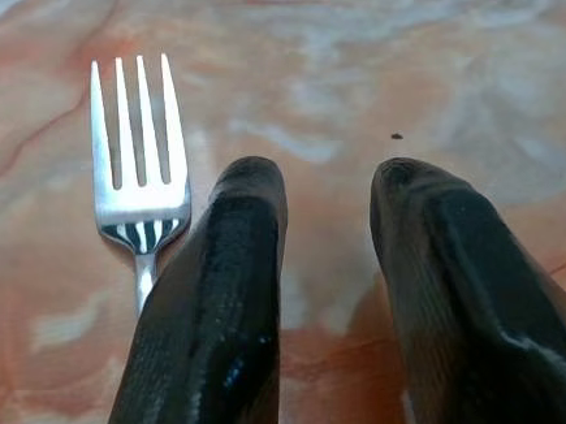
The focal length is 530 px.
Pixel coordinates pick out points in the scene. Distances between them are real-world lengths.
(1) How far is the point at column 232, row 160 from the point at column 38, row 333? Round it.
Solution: ~7 cm
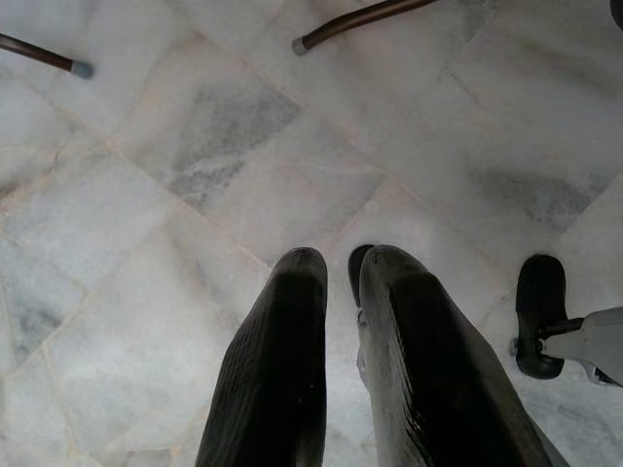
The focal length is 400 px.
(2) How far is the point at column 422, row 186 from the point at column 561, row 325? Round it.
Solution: ~29 cm
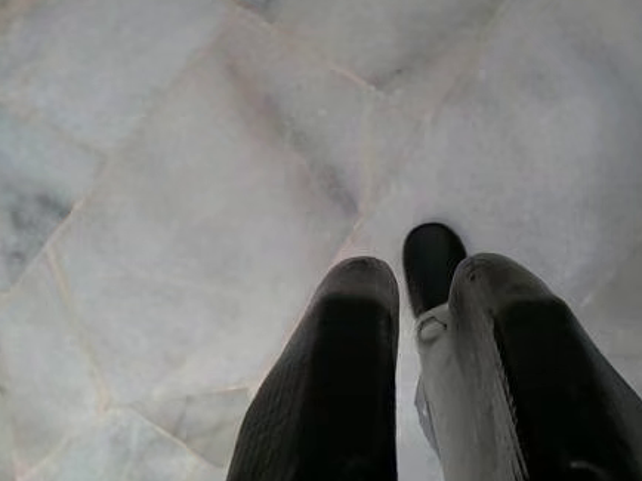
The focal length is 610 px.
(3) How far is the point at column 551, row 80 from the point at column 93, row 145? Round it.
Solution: ~52 cm
